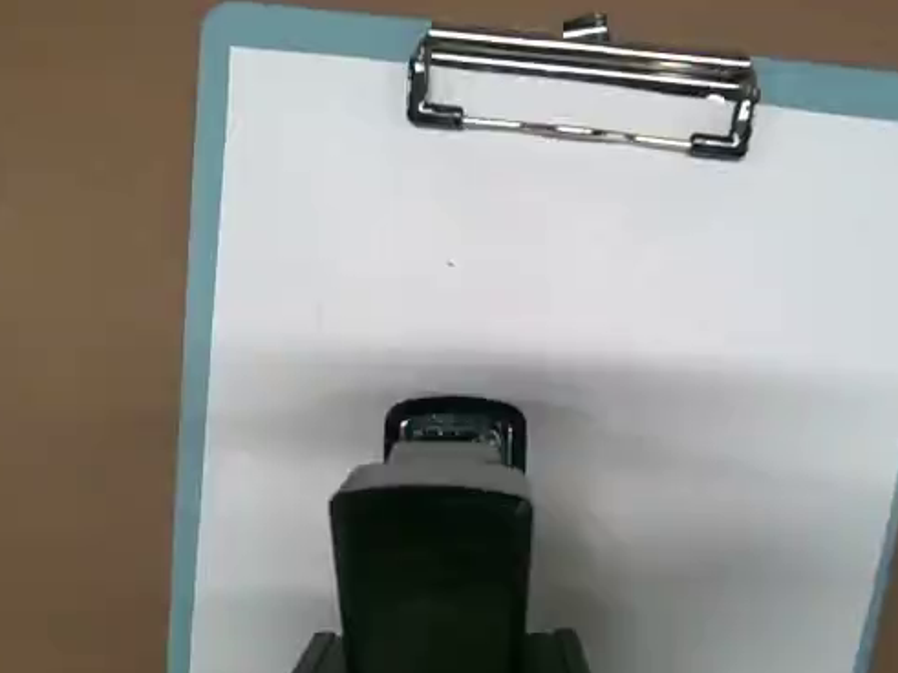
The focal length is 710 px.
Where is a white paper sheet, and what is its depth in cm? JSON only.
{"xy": [703, 330], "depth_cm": 20.6}
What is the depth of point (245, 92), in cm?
20.3
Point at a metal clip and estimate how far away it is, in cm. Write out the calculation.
Location: (582, 55)
Edge pixels: (412, 60), (757, 97)
Apparent size = √((757 − 412)² + (97 − 60)²) = 347 px
Real size ≈ 9.5 cm
Depth = focal length × real size ÷ apparent size = 710 × 9.5 ÷ 347 = 19.4 cm
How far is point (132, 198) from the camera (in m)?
0.21
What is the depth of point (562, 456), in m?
0.21
